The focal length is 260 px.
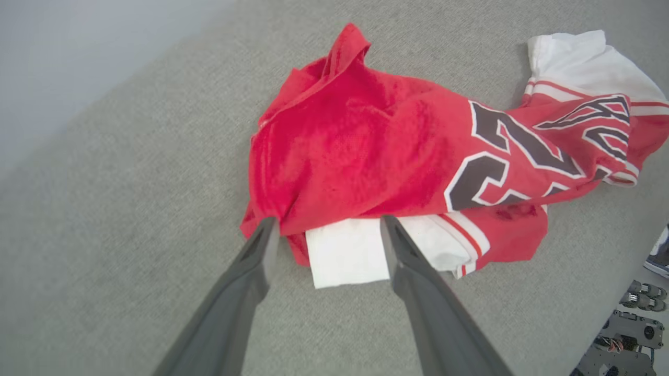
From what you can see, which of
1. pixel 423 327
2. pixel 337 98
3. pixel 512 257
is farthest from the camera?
pixel 512 257

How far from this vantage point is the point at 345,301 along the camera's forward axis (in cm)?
19.4

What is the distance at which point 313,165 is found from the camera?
0.162 metres

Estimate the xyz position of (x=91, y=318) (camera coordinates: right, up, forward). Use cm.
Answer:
(-18.6, -10.7, 18.5)

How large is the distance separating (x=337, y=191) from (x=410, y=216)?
1.95 inches

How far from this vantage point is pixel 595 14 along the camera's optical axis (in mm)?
284

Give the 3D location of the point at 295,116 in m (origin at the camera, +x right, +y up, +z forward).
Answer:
(-0.023, 0.039, 0.157)

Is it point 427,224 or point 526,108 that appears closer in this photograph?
point 427,224

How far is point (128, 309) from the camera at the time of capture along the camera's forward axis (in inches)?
7.36

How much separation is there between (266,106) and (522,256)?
0.249 metres

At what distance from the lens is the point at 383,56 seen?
24.7 centimetres

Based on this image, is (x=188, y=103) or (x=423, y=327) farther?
(x=188, y=103)

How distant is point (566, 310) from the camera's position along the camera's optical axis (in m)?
0.219

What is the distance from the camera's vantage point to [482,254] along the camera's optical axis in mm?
170

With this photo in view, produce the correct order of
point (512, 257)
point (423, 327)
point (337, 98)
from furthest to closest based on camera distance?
point (512, 257)
point (337, 98)
point (423, 327)

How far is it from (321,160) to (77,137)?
0.243 meters

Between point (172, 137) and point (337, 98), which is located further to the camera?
point (172, 137)

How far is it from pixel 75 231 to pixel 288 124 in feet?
0.679

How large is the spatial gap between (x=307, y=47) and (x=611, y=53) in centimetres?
29.1

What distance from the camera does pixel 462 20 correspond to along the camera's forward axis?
10.32 inches

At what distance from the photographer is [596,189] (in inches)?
9.45

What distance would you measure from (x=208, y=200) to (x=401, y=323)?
0.595 feet

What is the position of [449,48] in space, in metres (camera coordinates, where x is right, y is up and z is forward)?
(0.115, 0.131, 0.252)
